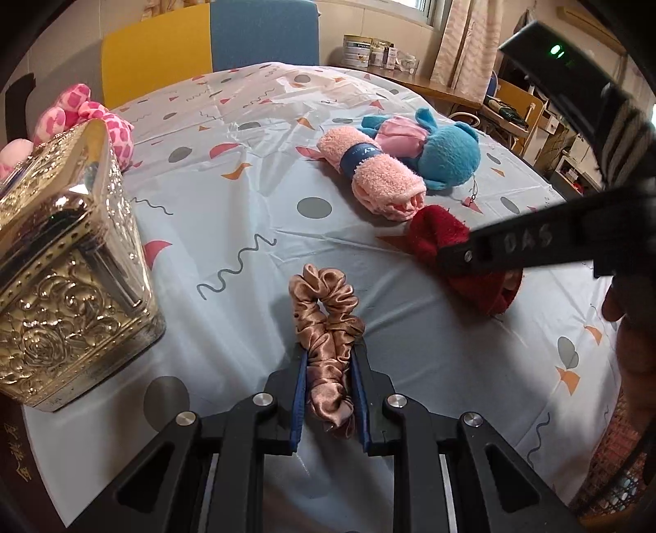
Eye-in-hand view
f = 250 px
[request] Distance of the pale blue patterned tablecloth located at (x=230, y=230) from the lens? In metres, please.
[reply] About 0.167 metres.
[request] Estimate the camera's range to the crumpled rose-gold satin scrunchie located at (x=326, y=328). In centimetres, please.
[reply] The camera is 11.5 centimetres from the crumpled rose-gold satin scrunchie located at (x=326, y=328).
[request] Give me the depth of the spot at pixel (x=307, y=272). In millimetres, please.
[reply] The camera is 117 millimetres from the spot at pixel (x=307, y=272).
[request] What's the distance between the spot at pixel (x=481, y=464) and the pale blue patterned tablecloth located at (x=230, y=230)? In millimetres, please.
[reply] Roughly 185 millimetres.
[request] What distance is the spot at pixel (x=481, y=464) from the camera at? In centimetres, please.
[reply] Its depth is about 4.2 centimetres.
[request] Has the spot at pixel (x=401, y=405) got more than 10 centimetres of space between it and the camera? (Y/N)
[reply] N
